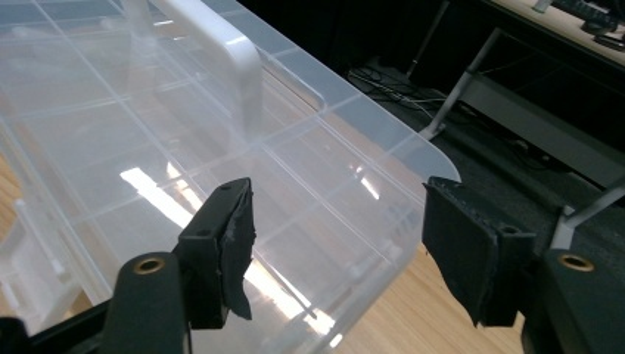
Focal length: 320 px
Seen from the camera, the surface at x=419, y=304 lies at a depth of 32.1 centimetres.
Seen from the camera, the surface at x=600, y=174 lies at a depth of 131.0 centimetres.
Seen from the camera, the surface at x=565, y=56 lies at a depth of 81.2 centimetres.
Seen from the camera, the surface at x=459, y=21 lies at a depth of 171.6 centimetres.
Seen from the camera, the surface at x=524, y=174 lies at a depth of 168.5 centimetres.
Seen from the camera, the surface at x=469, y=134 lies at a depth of 181.1 centimetres.
